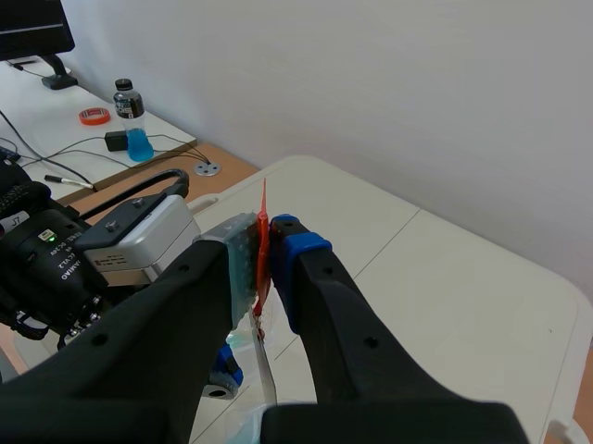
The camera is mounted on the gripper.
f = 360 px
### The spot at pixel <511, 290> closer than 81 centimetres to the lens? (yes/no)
Yes.

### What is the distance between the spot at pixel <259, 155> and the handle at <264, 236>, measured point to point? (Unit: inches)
37.0 inches.

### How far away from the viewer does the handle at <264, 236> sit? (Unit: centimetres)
12.4 centimetres.

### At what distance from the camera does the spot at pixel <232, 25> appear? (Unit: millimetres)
861 millimetres.

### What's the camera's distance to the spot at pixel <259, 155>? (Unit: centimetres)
103.9 centimetres.

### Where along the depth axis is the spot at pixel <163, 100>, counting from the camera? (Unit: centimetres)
122.1 centimetres.

